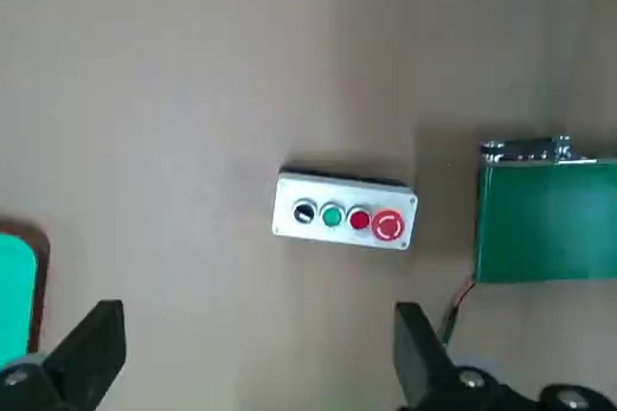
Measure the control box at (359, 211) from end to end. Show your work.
True span: about 16.9 cm
Edges: (274, 201), (413, 218)
Span in the image = sqrt((413 - 274)^2 + (218 - 201)^2) = 140 px
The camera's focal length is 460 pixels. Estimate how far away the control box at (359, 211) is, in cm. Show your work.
Depth = focal length * true span / span in the image = 460 * 16.9 / 140 = 55.5 cm
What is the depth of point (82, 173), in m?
0.613
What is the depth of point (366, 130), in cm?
60.4
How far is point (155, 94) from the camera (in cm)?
59.1
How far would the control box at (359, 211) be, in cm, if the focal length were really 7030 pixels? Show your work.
Depth = focal length * true span / span in the image = 7030 * 16.9 / 140 = 848.6 cm
